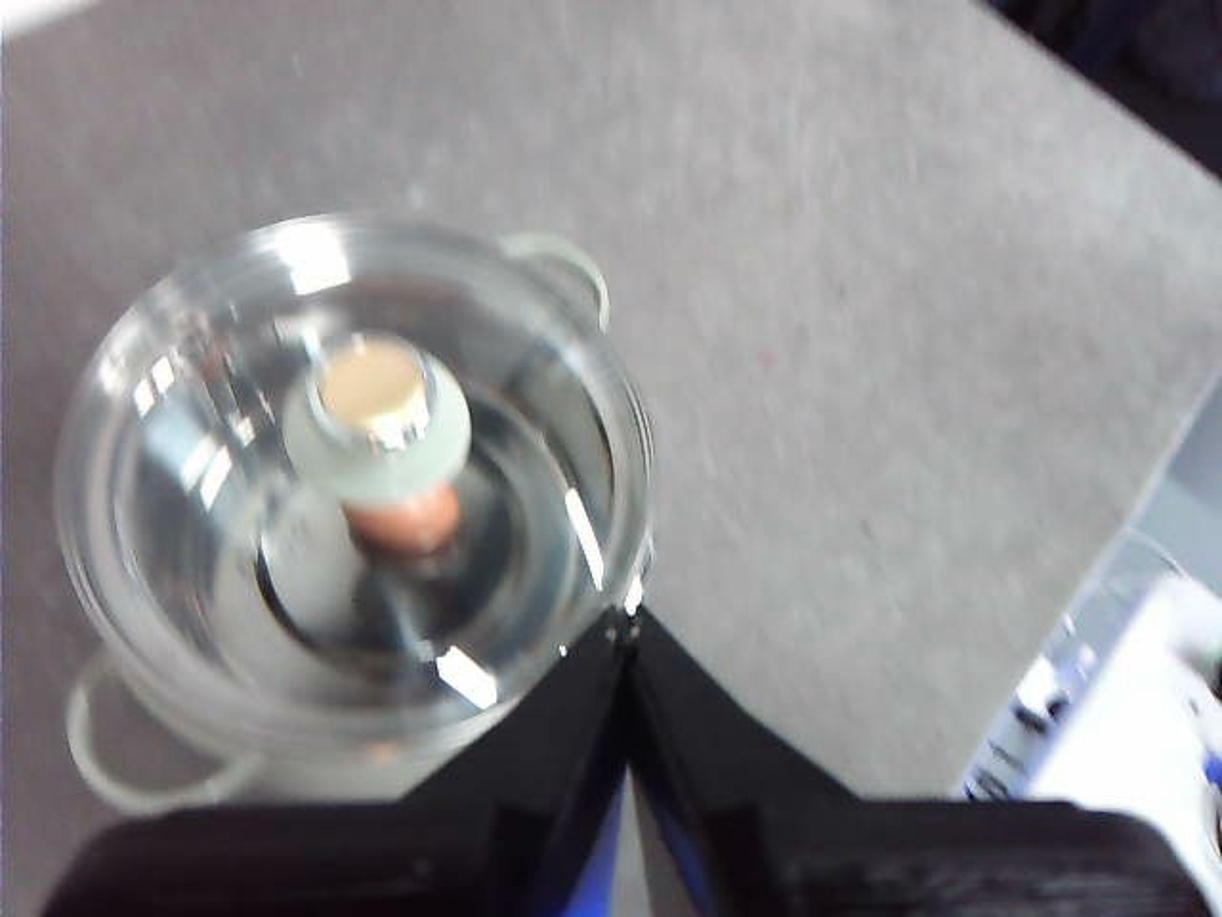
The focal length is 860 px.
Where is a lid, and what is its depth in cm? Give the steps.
Location: (337, 383)
Edge pixels: (90, 614), (611, 353)
Size in pixels = √((611 - 90)² + (614 - 353)²) = 583 px
True size ≈ 24.1 cm
Depth = focal length × true size / size in pixels = 860 × 24.1 / 583 = 35.6 cm
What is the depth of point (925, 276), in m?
0.66
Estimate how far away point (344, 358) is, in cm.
32.9
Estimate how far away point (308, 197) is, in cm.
59.2
